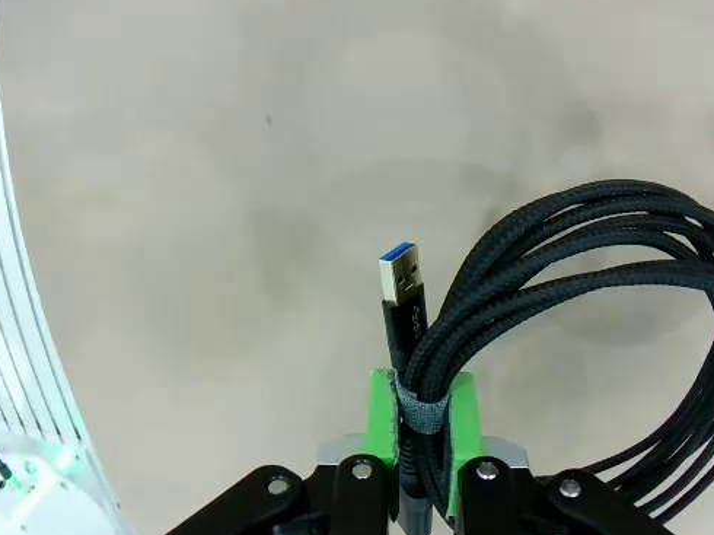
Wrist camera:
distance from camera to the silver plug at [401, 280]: 5.1 inches.
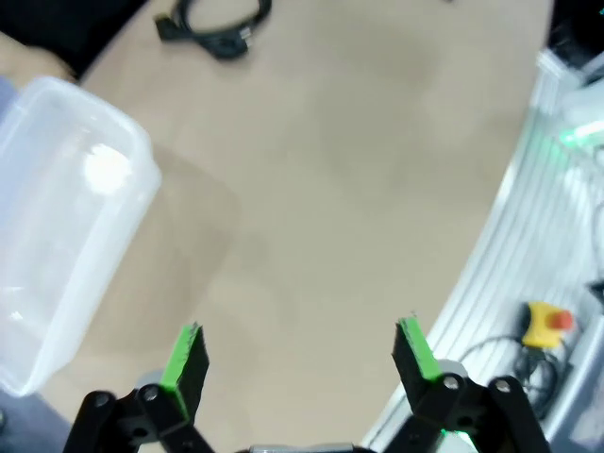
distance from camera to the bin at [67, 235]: 14.5 inches.
